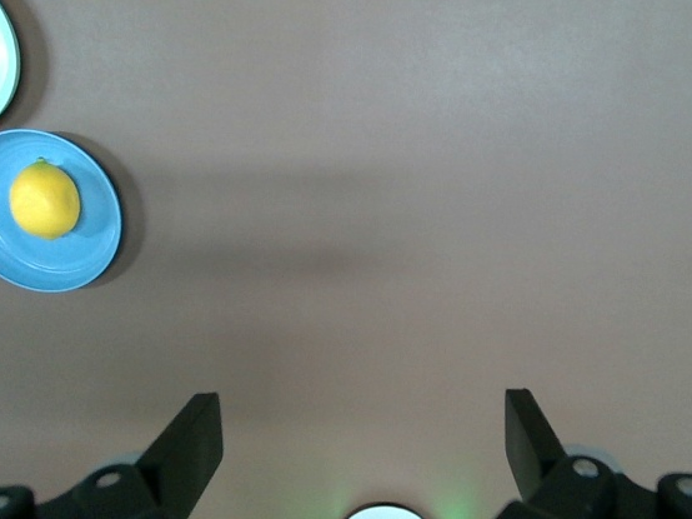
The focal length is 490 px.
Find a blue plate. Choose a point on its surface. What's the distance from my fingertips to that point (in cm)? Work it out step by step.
Where the fingertips would meet: at (364, 397), depth: about 16.4 cm
Blue plate: at (41, 265), depth: about 60.3 cm
Forward = object depth - fingertip depth = 60.3 - 16.4 = 43.9 cm
Right of the fingertips: about -43.6 cm
Down from the fingertips: about -0.3 cm
Straight-line distance = sqrt(forward^2 + right^2 + down^2) = sqrt(43.9^2 + (-43.6)^2 + (-0.3)^2) = 61.9 cm
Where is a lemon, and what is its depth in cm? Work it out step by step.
Position in the image: (45, 196)
Opposite edges: (25, 229), (66, 174)
Apparent span = sqrt((66 - 25)^2 + (229 - 174)^2) = 69 px
Physical span: about 7.5 cm
Depth = focal length * physical span / apparent span = 490 * 7.5 / 69 = 53.3 cm
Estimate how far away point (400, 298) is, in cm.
60.8
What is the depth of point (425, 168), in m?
0.570
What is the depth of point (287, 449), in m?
0.663
